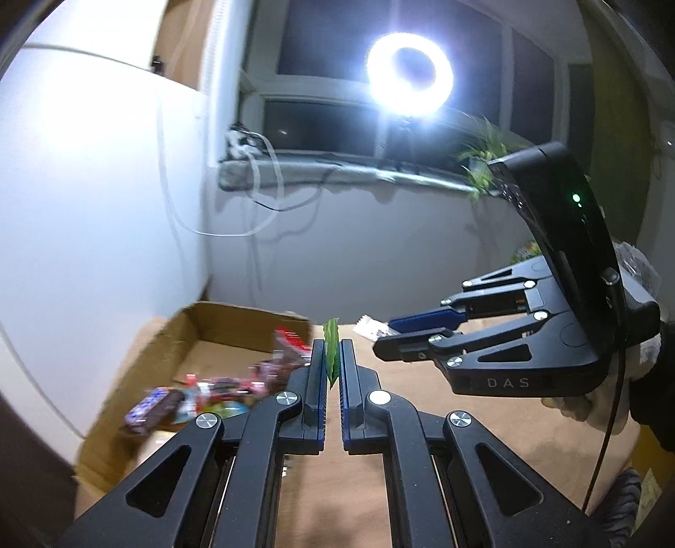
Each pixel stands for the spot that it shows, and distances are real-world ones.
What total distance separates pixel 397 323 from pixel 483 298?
65 millimetres

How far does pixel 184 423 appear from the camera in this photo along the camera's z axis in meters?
0.183

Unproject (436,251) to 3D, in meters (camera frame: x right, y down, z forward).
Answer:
(0.338, -0.095, 0.801)

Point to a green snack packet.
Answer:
(331,350)

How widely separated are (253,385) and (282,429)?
17.1cm

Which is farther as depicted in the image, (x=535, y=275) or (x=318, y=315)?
(x=318, y=315)

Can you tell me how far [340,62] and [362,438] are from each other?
155.1 centimetres

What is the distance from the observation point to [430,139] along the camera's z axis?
1.320 m

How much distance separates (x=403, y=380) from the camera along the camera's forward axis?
0.956ft

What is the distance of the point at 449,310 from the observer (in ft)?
0.530

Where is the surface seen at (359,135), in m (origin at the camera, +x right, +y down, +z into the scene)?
(0.148, -0.806, 1.292)

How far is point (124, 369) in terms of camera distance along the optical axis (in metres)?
0.249

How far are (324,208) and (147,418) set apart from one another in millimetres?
636

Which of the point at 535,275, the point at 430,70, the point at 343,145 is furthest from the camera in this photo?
the point at 343,145

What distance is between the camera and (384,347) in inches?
6.40

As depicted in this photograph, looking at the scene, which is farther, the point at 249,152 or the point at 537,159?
the point at 249,152

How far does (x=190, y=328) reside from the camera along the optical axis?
291 mm

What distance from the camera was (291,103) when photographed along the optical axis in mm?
1152
